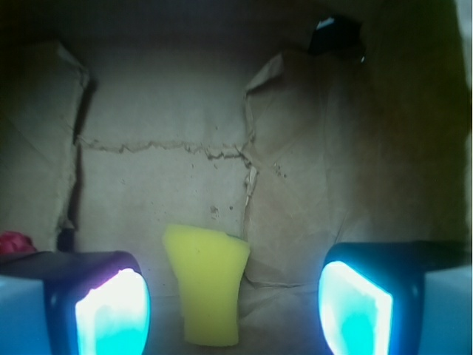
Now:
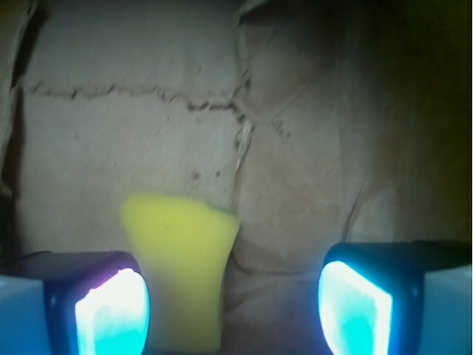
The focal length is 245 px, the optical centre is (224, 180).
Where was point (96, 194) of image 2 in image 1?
[138, 225]
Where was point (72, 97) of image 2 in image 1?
[120, 151]
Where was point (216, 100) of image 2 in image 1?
[229, 152]
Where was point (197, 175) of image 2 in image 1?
[215, 209]
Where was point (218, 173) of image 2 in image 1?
[231, 207]
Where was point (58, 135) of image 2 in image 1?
[109, 181]
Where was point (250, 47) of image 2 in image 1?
[254, 111]
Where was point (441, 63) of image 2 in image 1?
[398, 124]
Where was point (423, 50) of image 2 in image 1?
[385, 113]
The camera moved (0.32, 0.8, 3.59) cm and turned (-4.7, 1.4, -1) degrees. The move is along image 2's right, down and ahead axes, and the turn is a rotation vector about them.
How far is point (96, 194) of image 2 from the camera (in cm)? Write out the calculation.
Match in image 1: (138, 225)
Lens distortion: small
Corrected for the turn = (138, 225) rotated by (4.7, -1.4, 1) degrees = (132, 203)
Shift in x = 132 − 96 = 36 px
Pixels from centre = 132 − 224 = -92 px
Depth = (focal length × move right − pixels from centre × move ahead) ÷ shift = (245 × 0.32 − (-92) × 3.59) ÷ 36 = (78.4 − (-330.28)) ÷ 36 = 408.68 ÷ 36 = 11.4 cm
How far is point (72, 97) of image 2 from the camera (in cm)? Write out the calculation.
Match in image 1: (120, 151)
Lens distortion: too large to triangulate
Estimated depth ≈ 11.0 cm
